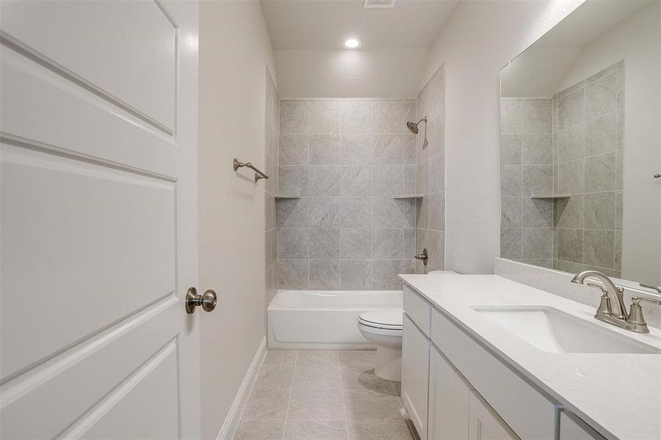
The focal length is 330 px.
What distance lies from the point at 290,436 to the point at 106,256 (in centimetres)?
158

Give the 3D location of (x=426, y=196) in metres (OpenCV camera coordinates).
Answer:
(0.89, -0.22, 3.01)

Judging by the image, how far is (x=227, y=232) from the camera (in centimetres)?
160

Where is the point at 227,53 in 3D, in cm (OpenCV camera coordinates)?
(-50, -82, 159)

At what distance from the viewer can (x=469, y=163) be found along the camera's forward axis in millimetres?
2168

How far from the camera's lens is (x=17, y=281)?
354 millimetres

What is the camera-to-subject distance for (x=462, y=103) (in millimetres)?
2264

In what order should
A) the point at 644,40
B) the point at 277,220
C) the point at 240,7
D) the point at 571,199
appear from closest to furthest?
the point at 644,40
the point at 571,199
the point at 240,7
the point at 277,220

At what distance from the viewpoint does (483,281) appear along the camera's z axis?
1.68 m

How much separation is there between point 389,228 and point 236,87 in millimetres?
2138

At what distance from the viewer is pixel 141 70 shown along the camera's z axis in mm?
598

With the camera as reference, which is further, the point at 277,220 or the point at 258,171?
the point at 277,220

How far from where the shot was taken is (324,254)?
339 centimetres

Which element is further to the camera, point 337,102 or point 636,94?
point 337,102

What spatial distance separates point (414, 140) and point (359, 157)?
0.60 meters

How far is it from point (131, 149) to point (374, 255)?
300cm

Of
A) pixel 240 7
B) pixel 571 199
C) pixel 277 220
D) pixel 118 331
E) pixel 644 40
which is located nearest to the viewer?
pixel 118 331

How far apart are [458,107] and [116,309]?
240cm

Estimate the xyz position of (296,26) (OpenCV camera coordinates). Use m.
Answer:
(-0.28, -1.57, 2.64)

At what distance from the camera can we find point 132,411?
57 centimetres

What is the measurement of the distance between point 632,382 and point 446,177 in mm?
2017

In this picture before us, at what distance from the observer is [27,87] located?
1.20 feet

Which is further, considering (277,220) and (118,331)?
(277,220)
